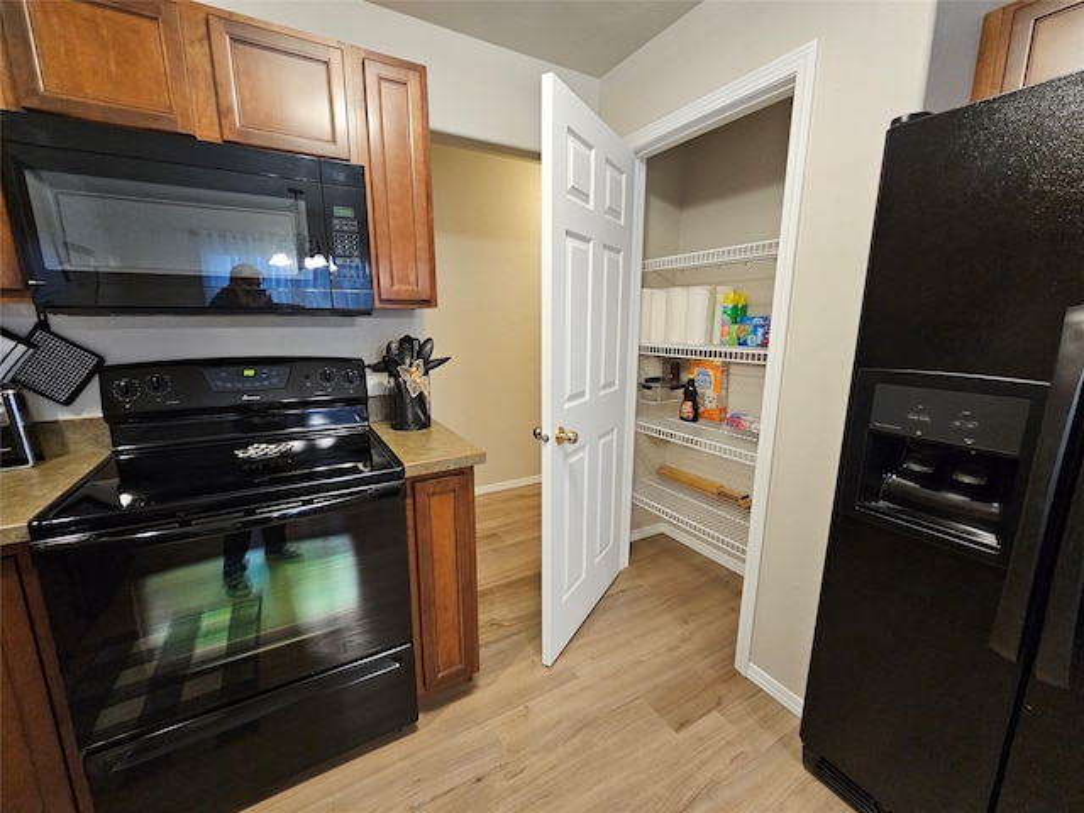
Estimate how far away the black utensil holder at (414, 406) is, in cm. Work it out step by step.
Edge pixels: (405, 382), (405, 431)
Actual size ≈ 17.9 cm
Apparent size = 431 - 382 = 49 px
Focal length ≈ 450 px
Distance = focal length · actual size / apparent size = 450 · 17.9 / 49 = 164.4 cm
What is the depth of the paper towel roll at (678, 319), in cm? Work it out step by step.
Edge pixels: (677, 287), (675, 344)
Actual size ≈ 27.8 cm
Apparent size = √((677 - 675)² + (344 - 287)²) = 57 px
Distance = focal length · actual size / apparent size = 450 · 27.8 / 57 = 219.5 cm
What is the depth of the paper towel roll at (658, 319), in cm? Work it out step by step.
Edge pixels: (658, 288), (656, 344)
Actual size ≈ 27.5 cm
Apparent size = √((658 - 656)² + (344 - 288)²) = 56 px
Distance = focal length · actual size / apparent size = 450 · 27.5 / 56 = 221.0 cm
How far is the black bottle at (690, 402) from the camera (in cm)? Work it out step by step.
Edge pixels: (691, 376), (688, 422)
Actual size ≈ 24.0 cm
Apparent size = √((691 - 688)² + (422 - 376)²) = 46 px
Distance = focal length · actual size / apparent size = 450 · 24.0 / 46 = 234.8 cm
